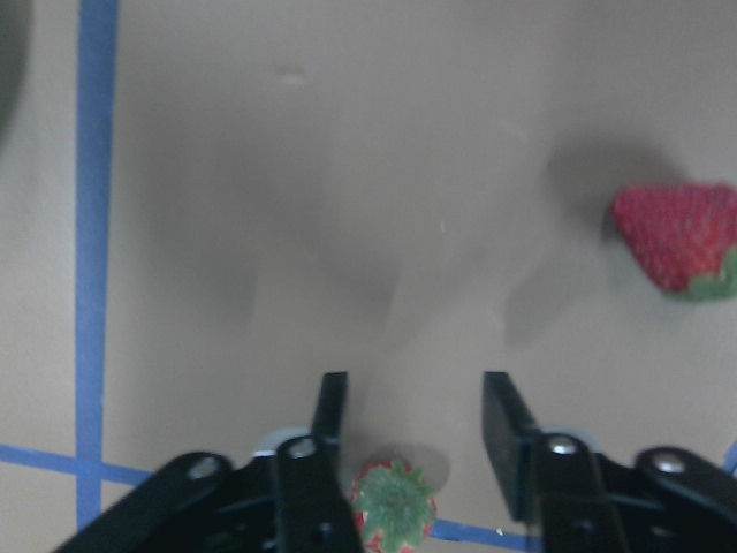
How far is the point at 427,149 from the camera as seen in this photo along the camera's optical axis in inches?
5.90

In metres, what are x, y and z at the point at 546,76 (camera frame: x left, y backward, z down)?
(-0.044, -0.141, -0.052)

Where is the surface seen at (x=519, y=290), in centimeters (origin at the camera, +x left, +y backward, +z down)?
(-4.5, -17.1, 0.5)

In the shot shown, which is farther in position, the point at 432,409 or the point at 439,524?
the point at 439,524

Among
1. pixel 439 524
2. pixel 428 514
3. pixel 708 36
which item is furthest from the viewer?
pixel 439 524

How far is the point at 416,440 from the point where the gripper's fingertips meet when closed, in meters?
0.048

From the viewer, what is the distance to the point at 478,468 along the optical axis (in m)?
0.207

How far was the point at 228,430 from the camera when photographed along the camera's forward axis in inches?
7.85

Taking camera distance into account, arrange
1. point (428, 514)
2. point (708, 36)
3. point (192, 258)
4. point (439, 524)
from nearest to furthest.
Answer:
point (708, 36)
point (192, 258)
point (428, 514)
point (439, 524)

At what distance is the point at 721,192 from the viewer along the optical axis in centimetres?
14.2

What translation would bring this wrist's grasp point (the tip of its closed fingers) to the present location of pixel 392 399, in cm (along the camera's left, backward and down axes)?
(0.6, -3.2, 0.6)

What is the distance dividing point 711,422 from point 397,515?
119mm

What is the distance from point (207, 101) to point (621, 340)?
5.83 inches

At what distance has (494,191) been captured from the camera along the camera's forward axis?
156mm

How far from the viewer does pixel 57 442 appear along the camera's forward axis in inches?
7.99

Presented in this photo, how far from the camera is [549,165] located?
152 millimetres

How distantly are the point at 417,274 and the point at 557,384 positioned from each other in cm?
6.6

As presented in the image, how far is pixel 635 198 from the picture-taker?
0.491 feet

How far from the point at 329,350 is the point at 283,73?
89 millimetres

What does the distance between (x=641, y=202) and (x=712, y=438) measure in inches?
4.31

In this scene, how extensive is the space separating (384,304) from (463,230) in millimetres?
35

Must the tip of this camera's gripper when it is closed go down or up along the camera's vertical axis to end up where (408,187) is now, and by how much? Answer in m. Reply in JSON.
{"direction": "up", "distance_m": 0.064}

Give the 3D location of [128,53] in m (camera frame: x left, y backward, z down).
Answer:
(0.065, -0.139, -0.057)

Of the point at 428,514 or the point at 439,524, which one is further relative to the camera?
the point at 439,524

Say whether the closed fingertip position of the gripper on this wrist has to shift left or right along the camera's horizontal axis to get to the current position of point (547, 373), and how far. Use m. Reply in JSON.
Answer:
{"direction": "right", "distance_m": 0.047}

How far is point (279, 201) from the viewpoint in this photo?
6.20 inches
